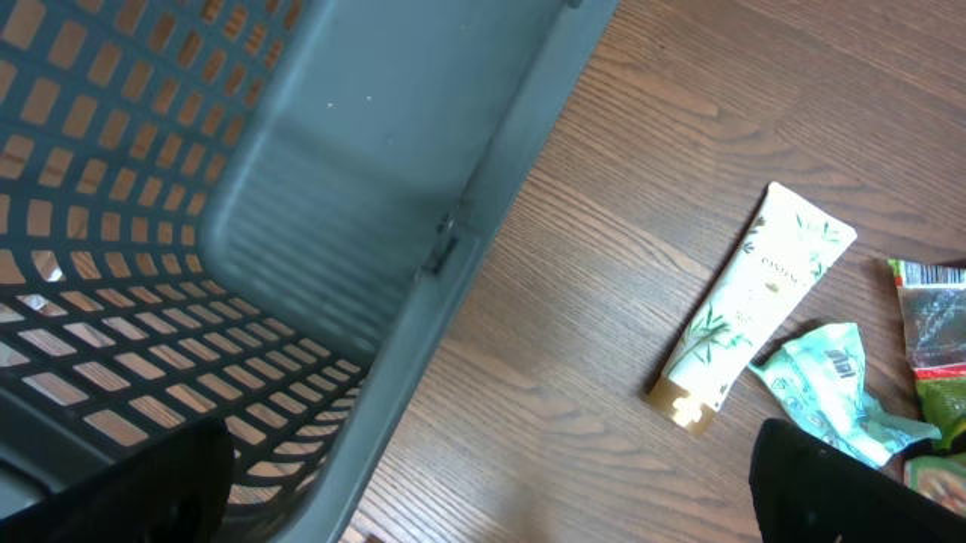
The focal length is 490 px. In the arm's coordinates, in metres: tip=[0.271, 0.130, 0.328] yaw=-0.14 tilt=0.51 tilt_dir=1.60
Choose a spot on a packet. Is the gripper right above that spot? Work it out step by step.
Packet: pixel (812, 374)
Going straight down, the gripper lands at: (520, 330)
Error right in the picture ≈ 0.227 m
Error up in the picture ≈ -0.029 m
Picture right, in the arm's axes = (cos(yaw), sin(yaw)) = (cos(-0.14), sin(-0.14)) = (0.990, -0.140)
Picture up, in the arm's axes = (-sin(yaw), cos(yaw)) = (0.140, 0.990)
Move = error right · picture right + error up · picture up = 0.227 · (0.990, -0.140) + (-0.029) · (0.140, 0.990) = (0.221, -0.060) m
Target = tip + move = (0.271, 0.130) + (0.221, -0.060) = (0.492, 0.070) m
Distance to move = √(0.221² + (-0.060)²) = 0.229 m
Lined up (within 0.02 m)? 0.229 ≥ 0.02, so no
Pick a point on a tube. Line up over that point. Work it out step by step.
Tube: pixel (796, 240)
Going straight down, the gripper lands at: (520, 330)
Error right in the picture ≈ 0.221 m
Error up in the picture ≈ 0.077 m
Picture right, in the arm's axes = (cos(yaw), sin(yaw)) = (cos(-0.14), sin(-0.14)) = (0.990, -0.140)
Picture up, in the arm's axes = (-sin(yaw), cos(yaw)) = (0.140, 0.990)
Move = error right · picture right + error up · picture up = 0.221 · (0.990, -0.140) + 0.077 · (0.140, 0.990) = (0.230, 0.045) m
Target = tip + move = (0.271, 0.130) + (0.230, 0.045) = (0.501, 0.175) m
Distance to move = √(0.230² + 0.045²) = 0.234 m
Lined up already (within 0.02 m)? 0.234 ≥ 0.02, so no
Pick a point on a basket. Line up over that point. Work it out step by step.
Basket: pixel (269, 150)
Going straight down, the gripper lands at: (520, 330)
Error right in the picture ≈ -0.239 m
Error up in the picture ≈ 0.167 m
Picture right, in the arm's axes = (cos(yaw), sin(yaw)) = (cos(-0.14), sin(-0.14)) = (0.990, -0.140)
Picture up, in the arm's axes = (-sin(yaw), cos(yaw)) = (0.140, 0.990)
Move = error right · picture right + error up · picture up = -0.239 · (0.990, -0.140) + 0.167 · (0.140, 0.990) = (-0.213, 0.199) m
Target = tip + move = (0.271, 0.130) + (-0.213, 0.199) = (0.058, 0.329) m
Distance to move = √((-0.213)² + 0.199²) = 0.291 m
Lined up already (within 0.02 m)? 0.291 ≥ 0.02, so no
